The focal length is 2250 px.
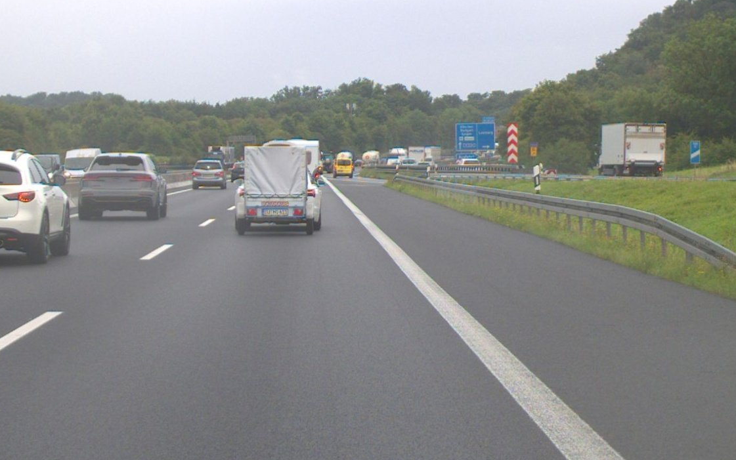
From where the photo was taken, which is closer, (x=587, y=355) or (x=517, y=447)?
(x=517, y=447)

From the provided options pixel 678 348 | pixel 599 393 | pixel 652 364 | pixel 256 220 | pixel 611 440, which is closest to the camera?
pixel 611 440

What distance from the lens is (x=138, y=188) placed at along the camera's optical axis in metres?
55.7

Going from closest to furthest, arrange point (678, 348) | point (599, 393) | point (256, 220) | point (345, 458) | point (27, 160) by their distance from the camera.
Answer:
point (345, 458) < point (599, 393) < point (678, 348) < point (27, 160) < point (256, 220)

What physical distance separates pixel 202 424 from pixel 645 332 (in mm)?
7995

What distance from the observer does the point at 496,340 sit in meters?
19.0

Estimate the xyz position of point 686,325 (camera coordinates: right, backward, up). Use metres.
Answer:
(2.90, -20.59, -0.86)

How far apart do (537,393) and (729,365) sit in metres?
2.57

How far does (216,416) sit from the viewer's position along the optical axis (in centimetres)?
1345

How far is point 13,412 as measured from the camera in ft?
43.8

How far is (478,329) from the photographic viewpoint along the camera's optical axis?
2005 cm

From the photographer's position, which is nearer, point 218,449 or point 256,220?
point 218,449

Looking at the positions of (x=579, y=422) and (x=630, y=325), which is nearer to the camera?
(x=579, y=422)

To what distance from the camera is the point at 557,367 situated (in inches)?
638

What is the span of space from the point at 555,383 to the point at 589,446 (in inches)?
127

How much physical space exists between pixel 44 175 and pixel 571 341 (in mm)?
14153

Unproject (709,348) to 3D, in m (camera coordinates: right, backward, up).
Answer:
(2.74, -18.13, -0.95)

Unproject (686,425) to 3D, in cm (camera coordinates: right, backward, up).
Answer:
(181, -1286, -111)

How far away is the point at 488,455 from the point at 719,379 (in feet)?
14.6

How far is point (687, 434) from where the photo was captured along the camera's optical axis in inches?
501

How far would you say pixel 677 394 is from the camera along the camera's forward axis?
47.9ft

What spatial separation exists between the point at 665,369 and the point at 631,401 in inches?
75.3

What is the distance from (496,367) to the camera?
16478mm
